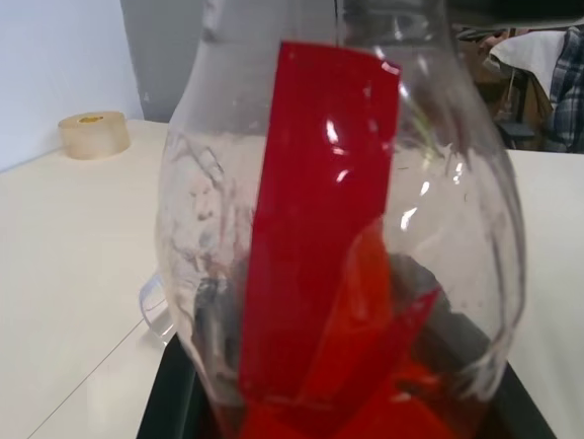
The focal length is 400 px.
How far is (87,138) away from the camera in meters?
0.623

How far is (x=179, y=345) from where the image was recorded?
0.220 feet

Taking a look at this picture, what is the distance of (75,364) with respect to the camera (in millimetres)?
271

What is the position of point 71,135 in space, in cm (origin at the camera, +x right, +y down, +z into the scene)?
(-35.0, -13.3, 62.3)

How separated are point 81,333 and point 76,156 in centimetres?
44.0

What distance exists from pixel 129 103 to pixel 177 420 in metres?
0.875

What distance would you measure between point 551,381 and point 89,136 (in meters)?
0.651

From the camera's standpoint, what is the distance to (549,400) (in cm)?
24.1

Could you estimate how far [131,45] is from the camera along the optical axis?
811 mm

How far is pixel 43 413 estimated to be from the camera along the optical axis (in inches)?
9.42

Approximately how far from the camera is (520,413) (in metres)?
0.064

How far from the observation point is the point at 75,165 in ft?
2.056

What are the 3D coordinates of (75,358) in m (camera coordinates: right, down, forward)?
(-0.154, 0.099, 0.275)
